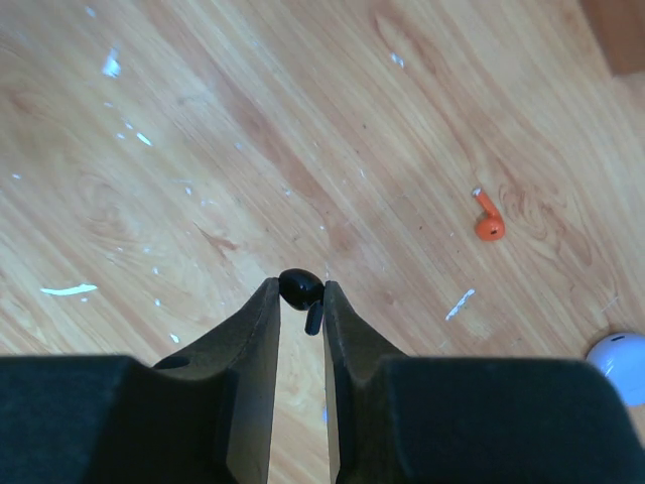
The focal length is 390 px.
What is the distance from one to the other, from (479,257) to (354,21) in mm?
160

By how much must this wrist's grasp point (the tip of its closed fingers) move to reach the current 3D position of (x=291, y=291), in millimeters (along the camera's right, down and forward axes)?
(-4, -1, -8)

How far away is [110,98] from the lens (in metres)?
0.220

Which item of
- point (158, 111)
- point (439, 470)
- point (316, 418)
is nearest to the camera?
point (439, 470)

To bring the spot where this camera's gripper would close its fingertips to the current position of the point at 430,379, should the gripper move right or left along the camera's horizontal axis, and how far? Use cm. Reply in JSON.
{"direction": "right", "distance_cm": 1.6}

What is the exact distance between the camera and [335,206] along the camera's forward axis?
0.239 meters

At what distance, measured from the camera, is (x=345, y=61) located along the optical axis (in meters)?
0.221

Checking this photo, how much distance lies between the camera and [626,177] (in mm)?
243

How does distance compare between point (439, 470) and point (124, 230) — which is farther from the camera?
point (124, 230)

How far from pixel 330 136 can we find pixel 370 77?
0.040 meters

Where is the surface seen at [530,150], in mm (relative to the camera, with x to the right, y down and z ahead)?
(128, -54, 237)

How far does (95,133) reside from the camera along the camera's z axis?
224mm

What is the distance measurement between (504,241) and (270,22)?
19.2 centimetres

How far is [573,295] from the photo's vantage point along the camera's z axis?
26.0cm

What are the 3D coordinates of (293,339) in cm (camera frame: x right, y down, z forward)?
(-1.7, 6.6, 25.8)

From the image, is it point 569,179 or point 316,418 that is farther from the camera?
point 316,418

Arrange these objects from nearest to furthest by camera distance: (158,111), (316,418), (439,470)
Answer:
(439,470)
(158,111)
(316,418)

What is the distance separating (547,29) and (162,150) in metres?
0.232

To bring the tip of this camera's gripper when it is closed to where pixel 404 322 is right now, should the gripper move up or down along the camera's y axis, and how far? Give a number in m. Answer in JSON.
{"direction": "down", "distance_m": 0.035}

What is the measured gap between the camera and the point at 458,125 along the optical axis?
0.760 ft

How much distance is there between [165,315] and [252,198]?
94mm

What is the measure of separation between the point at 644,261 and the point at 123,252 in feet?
1.102

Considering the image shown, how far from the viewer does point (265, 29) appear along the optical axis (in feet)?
0.707

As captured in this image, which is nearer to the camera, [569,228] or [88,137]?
[88,137]

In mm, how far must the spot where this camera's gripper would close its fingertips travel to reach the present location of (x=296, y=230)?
96

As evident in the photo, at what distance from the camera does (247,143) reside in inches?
9.01

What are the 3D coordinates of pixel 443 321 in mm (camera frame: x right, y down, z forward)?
(82, 54, 259)
